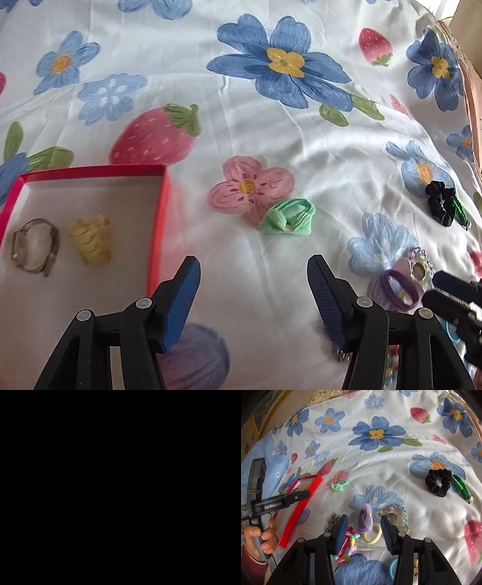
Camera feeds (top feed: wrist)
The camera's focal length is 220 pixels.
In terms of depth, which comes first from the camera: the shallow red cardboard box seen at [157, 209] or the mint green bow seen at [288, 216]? shallow red cardboard box
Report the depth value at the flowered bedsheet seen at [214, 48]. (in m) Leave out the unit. 0.363
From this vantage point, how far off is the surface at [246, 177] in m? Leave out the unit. 0.233
